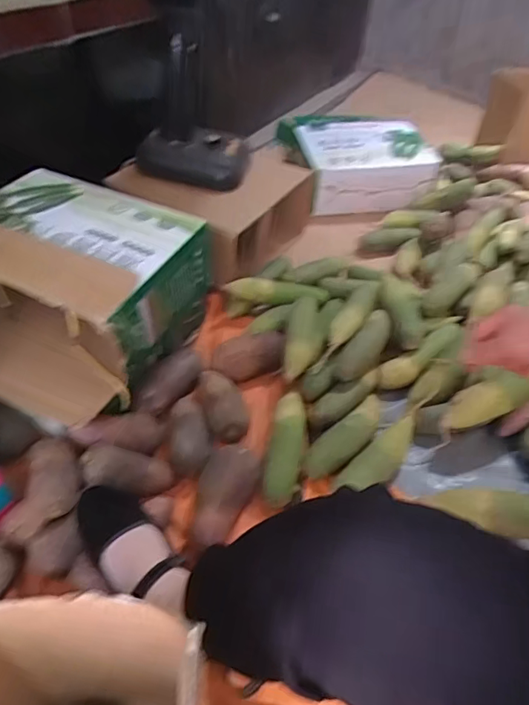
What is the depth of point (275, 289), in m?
0.993
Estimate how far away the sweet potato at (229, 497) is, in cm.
69.1
